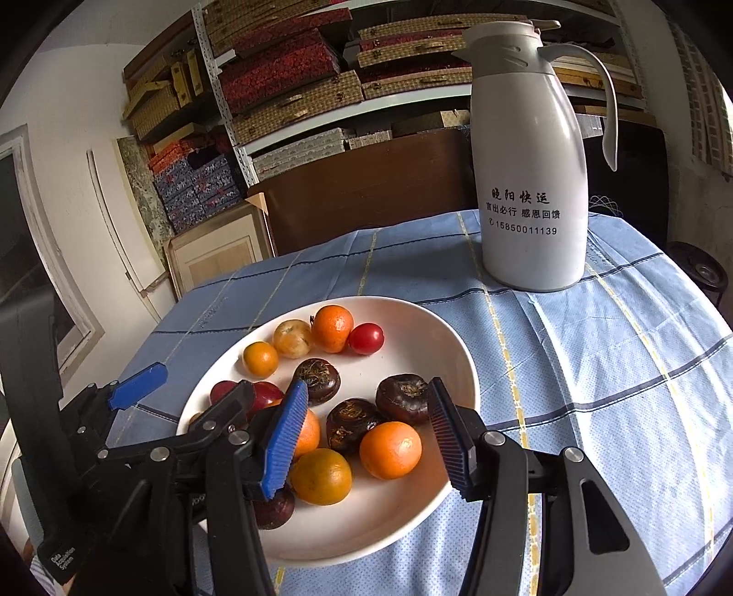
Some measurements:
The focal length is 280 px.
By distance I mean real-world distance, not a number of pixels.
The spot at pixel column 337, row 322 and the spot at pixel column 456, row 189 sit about 36.0 in from each other.
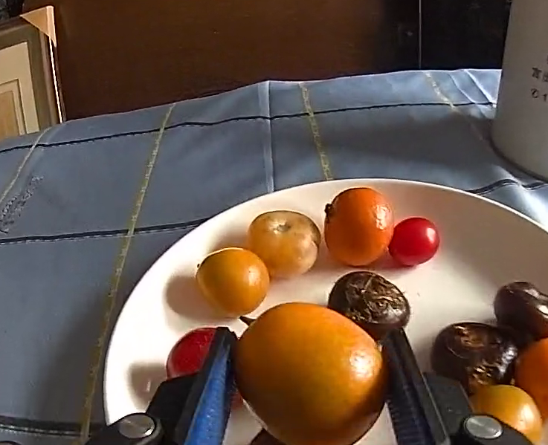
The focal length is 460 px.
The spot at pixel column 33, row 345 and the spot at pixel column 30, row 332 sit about 0.5 in from each other.
